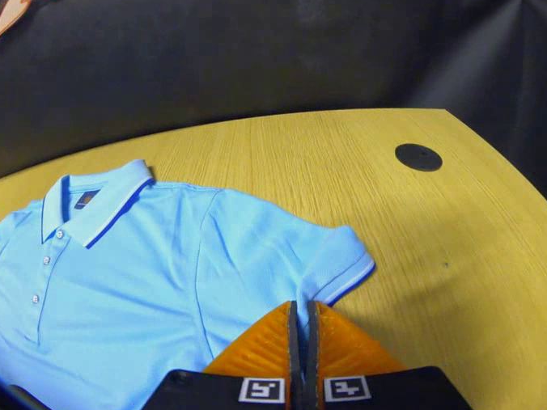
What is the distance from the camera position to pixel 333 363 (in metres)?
0.080

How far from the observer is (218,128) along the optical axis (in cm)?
32.4

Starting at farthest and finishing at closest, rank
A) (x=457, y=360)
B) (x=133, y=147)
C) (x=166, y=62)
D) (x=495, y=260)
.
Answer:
(x=133, y=147), (x=166, y=62), (x=495, y=260), (x=457, y=360)

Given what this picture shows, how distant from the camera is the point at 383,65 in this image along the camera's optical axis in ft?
0.991

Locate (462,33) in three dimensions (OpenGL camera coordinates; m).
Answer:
(0.311, 0.336, -0.252)

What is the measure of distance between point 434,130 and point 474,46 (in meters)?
0.252

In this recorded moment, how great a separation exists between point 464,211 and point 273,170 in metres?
0.184

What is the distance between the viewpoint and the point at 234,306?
15.5 cm

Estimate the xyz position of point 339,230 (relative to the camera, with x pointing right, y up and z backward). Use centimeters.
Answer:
(4.6, -2.1, -17.6)

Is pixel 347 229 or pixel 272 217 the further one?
pixel 272 217

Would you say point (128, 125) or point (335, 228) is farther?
point (128, 125)

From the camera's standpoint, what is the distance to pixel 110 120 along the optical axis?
312mm

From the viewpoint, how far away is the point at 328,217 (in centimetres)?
19.8

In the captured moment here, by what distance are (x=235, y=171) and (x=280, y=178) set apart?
4.8 cm

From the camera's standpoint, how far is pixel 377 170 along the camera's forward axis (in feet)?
0.764

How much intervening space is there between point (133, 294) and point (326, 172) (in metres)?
0.206

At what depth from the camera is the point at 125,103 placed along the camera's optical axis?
0.297 m

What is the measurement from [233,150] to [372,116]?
0.643 feet

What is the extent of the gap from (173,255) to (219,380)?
140 mm

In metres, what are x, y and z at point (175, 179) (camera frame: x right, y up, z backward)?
(-0.103, 0.030, -0.256)

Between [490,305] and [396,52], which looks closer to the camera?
[490,305]

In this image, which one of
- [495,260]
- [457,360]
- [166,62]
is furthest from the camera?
[166,62]

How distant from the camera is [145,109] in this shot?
0.313 metres
